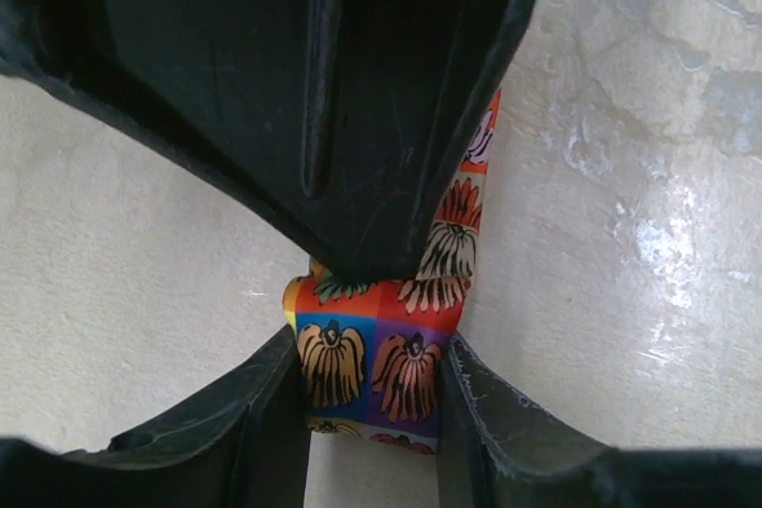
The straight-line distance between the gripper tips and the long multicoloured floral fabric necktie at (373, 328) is 0.032 metres.
